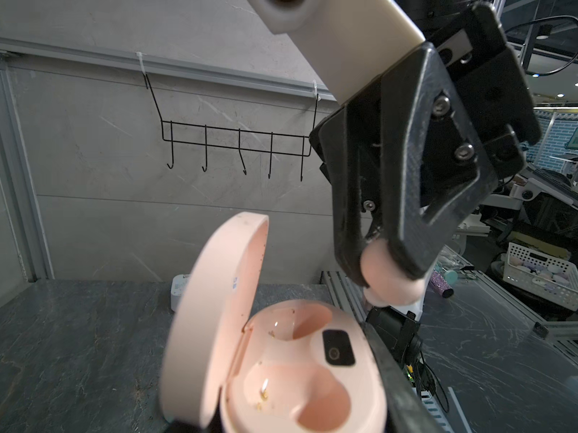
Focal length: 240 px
Operator: Estimate the distance that separates the peach charging case at (x=290, y=379) and the spot at pixel (x=577, y=344).
Robot: Close to 923mm.
Operator: Give me the depth of the peach charging case at (x=290, y=379).
Robot: 65mm from the camera.
Operator: I need to know which of the spot at pixel (x=421, y=149) and the spot at pixel (x=68, y=260) is farther from the camera.
Robot: The farther one is the spot at pixel (x=68, y=260).
Operator: The spot at pixel (x=43, y=355) is how far from the camera?
Robot: The depth is 459mm.
Operator: The spot at pixel (x=577, y=344): more than 1000mm from the lens or not? Return a boolean.
Robot: false
Operator: Find the distance between the spot at pixel (x=393, y=175) and the camera.
Robot: The depth is 72mm.
Operator: What's the depth of the spot at pixel (x=456, y=323) in this frame?
Robot: Roughly 602mm from the viewpoint.
Operator: What distance separates the spot at pixel (x=456, y=323) from the spot at pixel (x=43, y=355)?
Robot: About 865mm apart.
